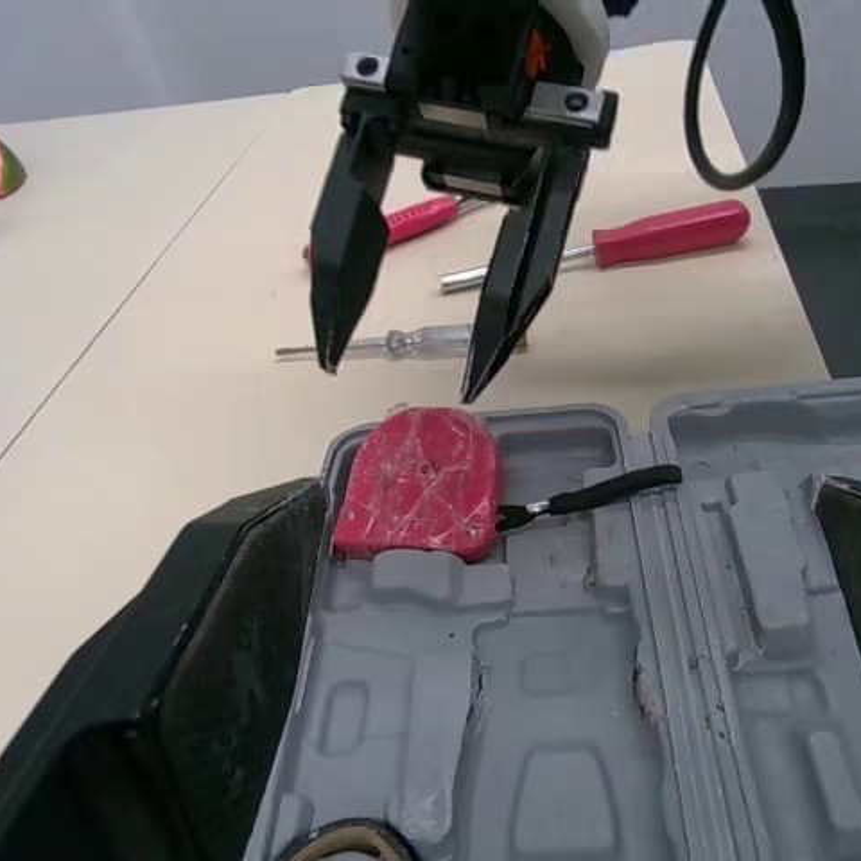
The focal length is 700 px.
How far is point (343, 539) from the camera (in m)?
0.252
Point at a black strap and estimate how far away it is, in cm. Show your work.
Location: (589, 494)
Edges: (498, 520), (680, 472)
Size in pixels = √((680 − 498)² + (520 − 472)²) = 188 px
Physical size ≈ 6.7 cm
Distance from the camera = focal length × physical size / size in pixels = 700 × 6.7 / 188 = 24.9 cm
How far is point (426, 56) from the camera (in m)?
0.180
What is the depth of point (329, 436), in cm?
32.0
